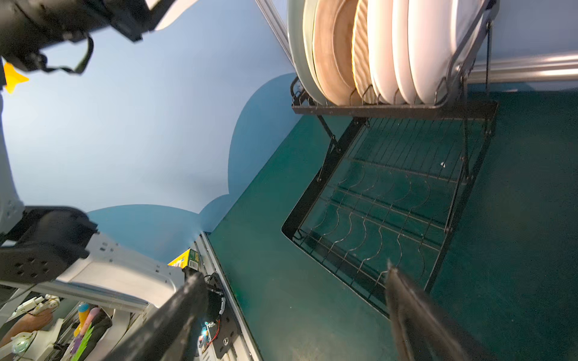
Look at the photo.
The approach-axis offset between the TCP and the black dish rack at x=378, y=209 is 11.5 in.
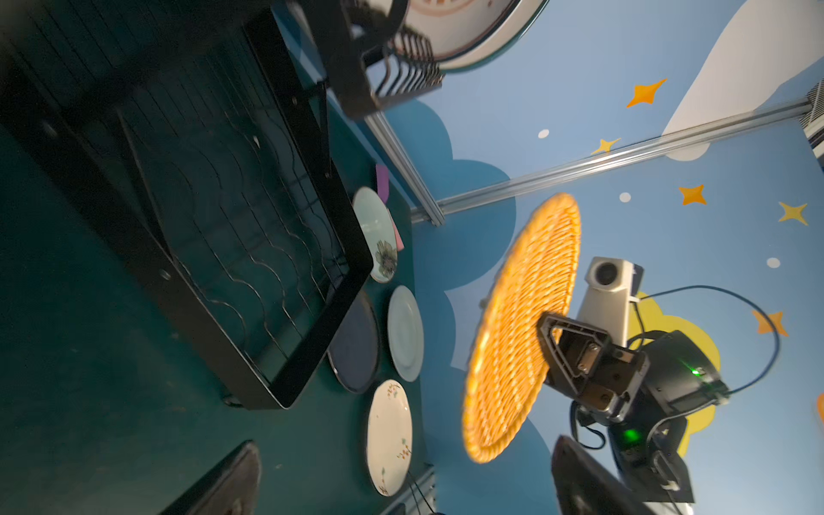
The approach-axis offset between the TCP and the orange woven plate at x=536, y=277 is 5.6 in.
